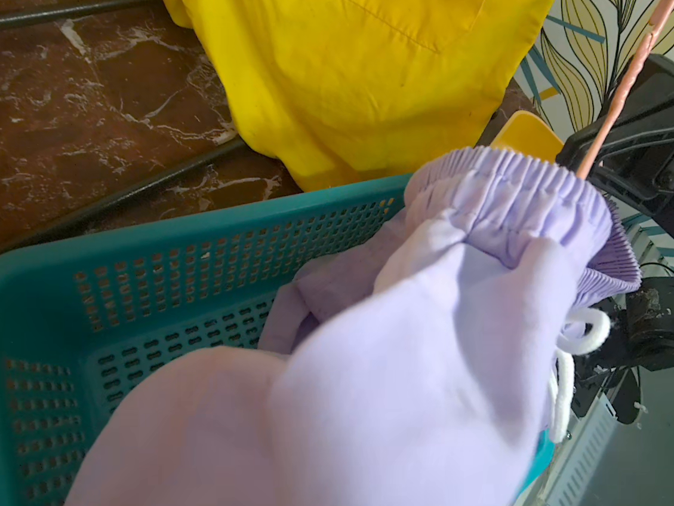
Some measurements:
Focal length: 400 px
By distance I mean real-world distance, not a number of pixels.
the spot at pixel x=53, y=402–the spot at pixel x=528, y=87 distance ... 82.8 cm
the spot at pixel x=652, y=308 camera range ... 40.9 cm
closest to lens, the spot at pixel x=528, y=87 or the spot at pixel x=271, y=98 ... the spot at pixel x=271, y=98
